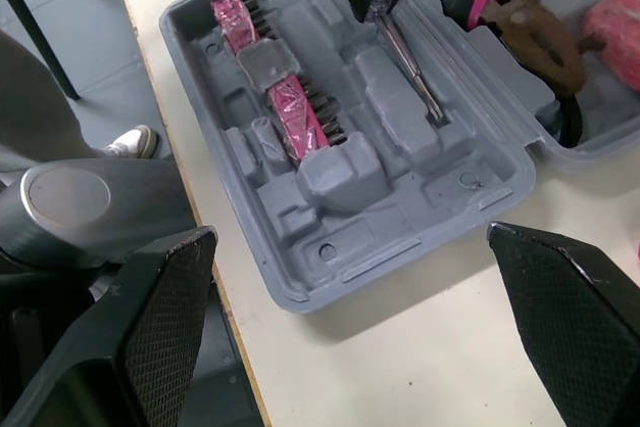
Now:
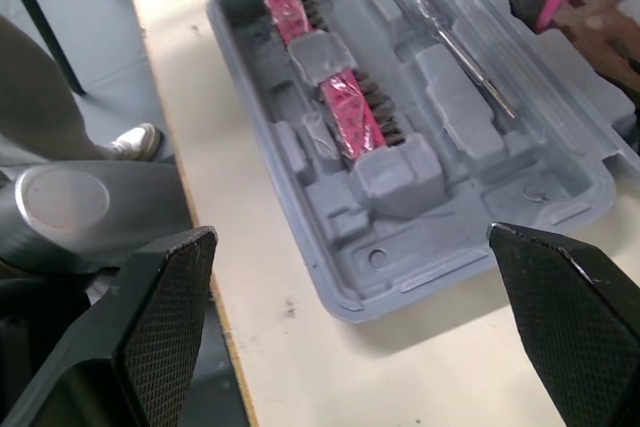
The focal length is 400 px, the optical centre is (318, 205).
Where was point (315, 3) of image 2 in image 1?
[263, 12]
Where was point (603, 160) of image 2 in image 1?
[525, 147]
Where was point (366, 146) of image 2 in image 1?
[310, 147]
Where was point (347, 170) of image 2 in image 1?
[295, 170]
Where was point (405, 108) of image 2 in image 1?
[349, 108]
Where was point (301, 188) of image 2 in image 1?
[252, 190]
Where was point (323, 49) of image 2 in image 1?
[269, 56]
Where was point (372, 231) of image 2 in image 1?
[320, 226]
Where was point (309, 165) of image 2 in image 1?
[259, 168]
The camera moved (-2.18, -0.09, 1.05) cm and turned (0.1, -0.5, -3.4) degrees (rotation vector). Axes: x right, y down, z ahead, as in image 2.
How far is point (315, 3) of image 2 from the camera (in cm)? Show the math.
In image 1: (263, 12)
Lens distortion: small
Corrected for the turn = (263, 12) rotated by (-0.1, 0.5, 3.4) degrees = (278, 10)
Parallax in x = 278 - 315 = -37 px
Pixels from centre = 278 - 318 = -40 px
Depth = (focal length × move right - pixels from centre × move ahead) / parallax = (400 × (-2.18) - (-40) × 1.05) / (-37) = (-872 - (-42)) / (-37) = -830 / (-37) = 22.4 cm
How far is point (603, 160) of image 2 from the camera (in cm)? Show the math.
In image 1: (525, 147)
Lens distortion: small
Corrected for the turn = (525, 147) rotated by (-0.1, 0.5, 3.4) degrees = (532, 160)
Parallax in x = 532 - 603 = -71 px
Pixels from centre = 532 - 318 = 214 px
Depth = (focal length × move right - pixels from centre × move ahead) / parallax = (400 × (-2.18) - 214 × 1.05) / (-71) = (-872 - 224.7) / (-71) = -1096.7 / (-71) = 15.4 cm
